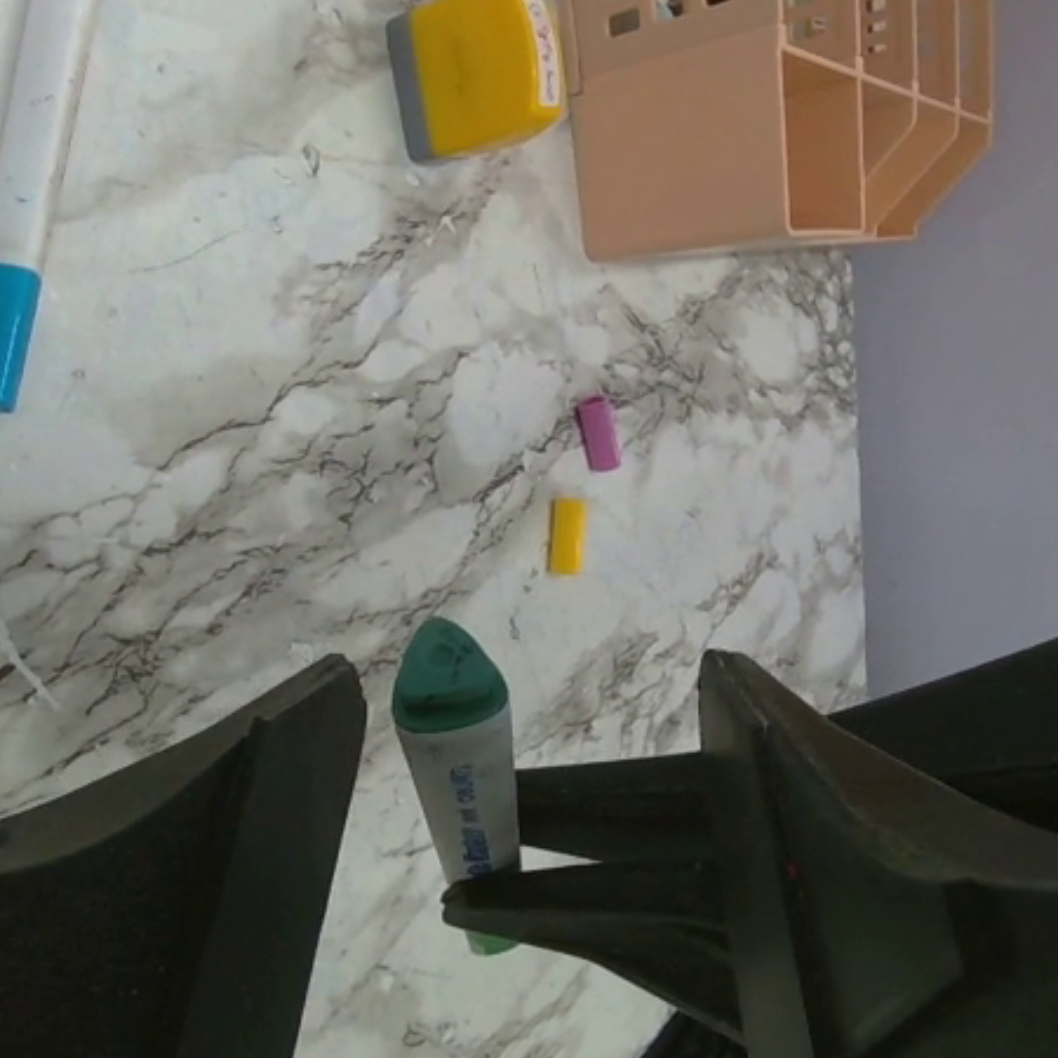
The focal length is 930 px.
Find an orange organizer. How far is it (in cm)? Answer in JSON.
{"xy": [753, 146], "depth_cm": 32.5}
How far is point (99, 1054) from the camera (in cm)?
6.7
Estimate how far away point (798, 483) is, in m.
0.57
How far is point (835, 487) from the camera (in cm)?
63.0
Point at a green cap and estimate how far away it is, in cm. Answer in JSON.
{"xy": [452, 690], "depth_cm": 10.3}
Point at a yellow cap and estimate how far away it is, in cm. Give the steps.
Position in the image: (567, 534)
Opposite edges: (564, 575), (569, 500)
Size in pixels = sqrt((569 - 564)**2 + (575 - 500)**2) = 75 px
Physical size ~ 3.0 cm
Distance from the camera = focal length * physical size / size in pixels = 930 * 3.0 / 75 = 37.2 cm
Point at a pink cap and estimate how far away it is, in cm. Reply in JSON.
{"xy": [598, 431], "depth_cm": 38.2}
